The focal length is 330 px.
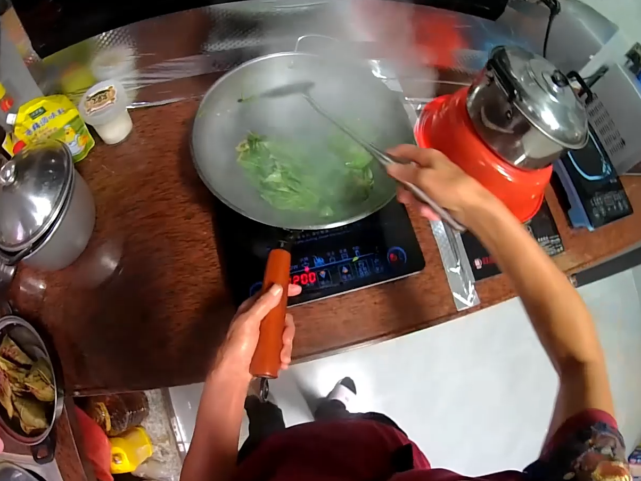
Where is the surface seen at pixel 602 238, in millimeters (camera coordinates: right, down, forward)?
(885, -18, 748)

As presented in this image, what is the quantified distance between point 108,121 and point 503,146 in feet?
2.685

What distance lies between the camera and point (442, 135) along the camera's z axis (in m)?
0.652

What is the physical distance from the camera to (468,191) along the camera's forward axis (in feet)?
0.986

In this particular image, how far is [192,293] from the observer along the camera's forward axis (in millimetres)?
508

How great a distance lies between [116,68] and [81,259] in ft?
1.301

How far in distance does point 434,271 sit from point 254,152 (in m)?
0.390

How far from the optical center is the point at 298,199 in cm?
52.6

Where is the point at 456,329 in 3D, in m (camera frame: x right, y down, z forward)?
(0.641, 0.418, 1.420)

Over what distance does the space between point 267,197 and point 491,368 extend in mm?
1418

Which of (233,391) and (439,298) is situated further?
(439,298)

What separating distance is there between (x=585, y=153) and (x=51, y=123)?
4.510 ft

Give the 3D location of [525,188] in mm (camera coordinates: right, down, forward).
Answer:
(464, -123, 637)

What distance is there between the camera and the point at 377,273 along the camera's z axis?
0.528 meters

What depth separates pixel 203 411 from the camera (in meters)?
0.304

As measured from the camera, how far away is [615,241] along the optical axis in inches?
30.25

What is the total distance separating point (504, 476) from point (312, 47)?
0.836 metres

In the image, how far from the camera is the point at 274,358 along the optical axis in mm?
330

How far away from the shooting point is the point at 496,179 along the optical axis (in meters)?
0.622
